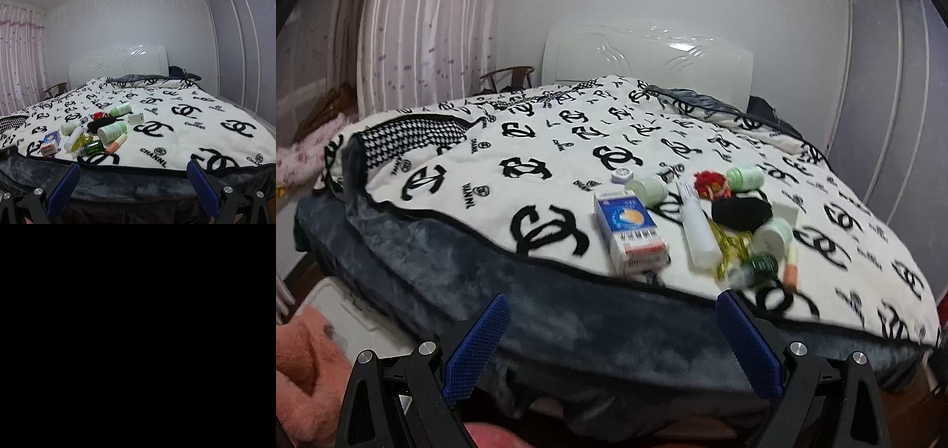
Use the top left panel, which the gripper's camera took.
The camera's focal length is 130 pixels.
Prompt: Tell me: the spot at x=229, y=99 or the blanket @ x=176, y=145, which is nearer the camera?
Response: blanket @ x=176, y=145

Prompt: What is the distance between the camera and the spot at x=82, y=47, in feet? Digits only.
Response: 7.0

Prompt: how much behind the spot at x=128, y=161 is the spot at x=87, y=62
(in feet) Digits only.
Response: 6.2

